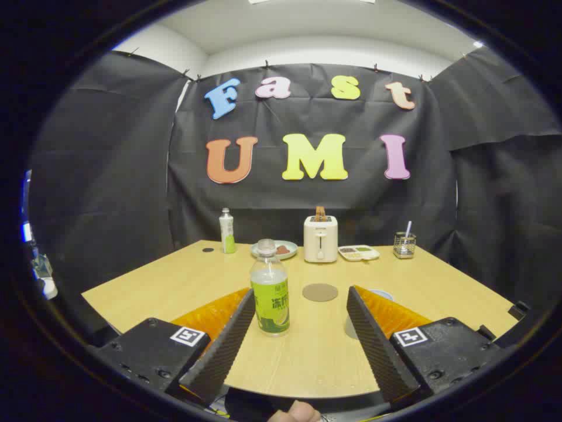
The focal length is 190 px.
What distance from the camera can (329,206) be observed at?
92.7 centimetres

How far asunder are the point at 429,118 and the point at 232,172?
1.309m

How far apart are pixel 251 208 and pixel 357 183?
1.866 feet

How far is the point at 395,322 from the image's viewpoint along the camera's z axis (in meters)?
0.076

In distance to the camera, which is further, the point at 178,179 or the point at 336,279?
the point at 178,179

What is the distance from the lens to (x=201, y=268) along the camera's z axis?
585 mm

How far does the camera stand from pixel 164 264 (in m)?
0.581

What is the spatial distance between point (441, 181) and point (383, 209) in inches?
17.79

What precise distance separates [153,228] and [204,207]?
1.131 ft

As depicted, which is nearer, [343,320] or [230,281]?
[343,320]

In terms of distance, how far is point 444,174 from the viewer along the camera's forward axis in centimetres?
77.6

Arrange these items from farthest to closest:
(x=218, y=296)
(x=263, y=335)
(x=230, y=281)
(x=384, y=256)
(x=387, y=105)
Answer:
(x=387, y=105) → (x=384, y=256) → (x=230, y=281) → (x=218, y=296) → (x=263, y=335)

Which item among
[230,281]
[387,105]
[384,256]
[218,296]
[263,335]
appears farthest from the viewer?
[387,105]

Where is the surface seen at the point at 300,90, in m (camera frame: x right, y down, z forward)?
(0.088, -0.864, 0.942)

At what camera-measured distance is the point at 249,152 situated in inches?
39.18

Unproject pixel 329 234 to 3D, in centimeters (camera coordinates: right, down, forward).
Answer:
(16.8, 9.3, 64.2)

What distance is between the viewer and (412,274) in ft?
1.482

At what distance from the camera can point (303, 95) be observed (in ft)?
3.087

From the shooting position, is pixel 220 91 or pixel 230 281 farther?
pixel 220 91

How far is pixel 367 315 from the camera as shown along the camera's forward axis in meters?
0.092

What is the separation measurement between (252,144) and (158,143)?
0.594 m

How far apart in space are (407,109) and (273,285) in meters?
1.316

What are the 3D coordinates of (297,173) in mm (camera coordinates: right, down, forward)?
(83, -224, 958)
